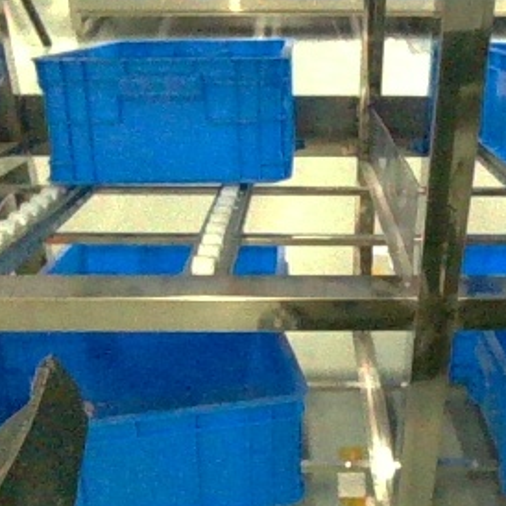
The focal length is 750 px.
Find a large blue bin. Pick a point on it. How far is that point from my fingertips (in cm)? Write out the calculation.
Where the fingertips would meet: pixel (400, 404), depth ~ 10.0 cm
Large blue bin: pixel (139, 109), depth ~ 93.8 cm
Forward = object depth - fingertip depth = 93.8 - 10.0 = 83.8 cm
Right of the fingertips ~ -25.7 cm
Down from the fingertips ~ -18.3 cm
Distance = sqrt(forward**2 + right**2 + down**2) = sqrt(83.8**2 + (-25.7)**2 + (-18.3)**2) = 89.5 cm
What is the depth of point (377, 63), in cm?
129.1
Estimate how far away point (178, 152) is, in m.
0.964
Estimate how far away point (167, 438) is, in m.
0.893
